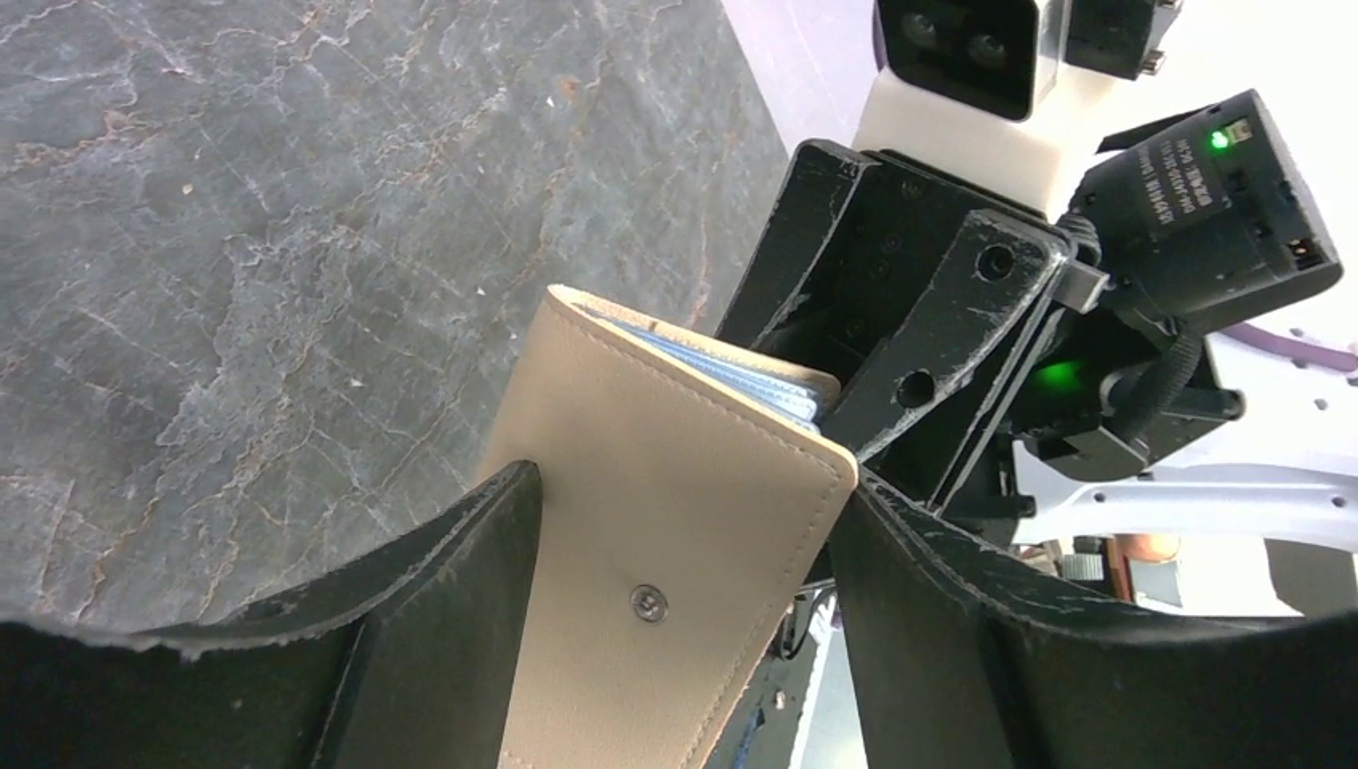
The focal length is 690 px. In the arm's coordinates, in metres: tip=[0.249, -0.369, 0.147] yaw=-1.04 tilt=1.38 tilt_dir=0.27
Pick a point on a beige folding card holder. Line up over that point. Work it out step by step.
Beige folding card holder: at (695, 492)
Where the gripper would land: (347, 535)
Error right in the image ≈ -0.012 m (measured in the arm's xy plane; from this camera angle, the point appears right of the landing spot)
Error up in the image ≈ -0.008 m (measured in the arm's xy plane; from this camera angle, the point appears above the landing spot)
Image right, in the arm's axes = (cos(yaw), sin(yaw)) = (cos(-1.04), sin(-1.04)) = (0.506, -0.862)
Image up, in the arm's axes = (-sin(yaw), cos(yaw)) = (0.862, 0.506)
Move = error right * image right + error up * image up = -0.012 * (0.506, -0.862) + (-0.008) * (0.862, 0.506) = (-0.013, 0.006) m
Goal = tip + move = (0.249, -0.369) + (-0.013, 0.006) = (0.236, -0.363) m
Length of the move = sqrt((-0.013)^2 + 0.006^2) = 0.014 m
Lined up before the move (within 0.02 m)? 0.014 < 0.02, so yes
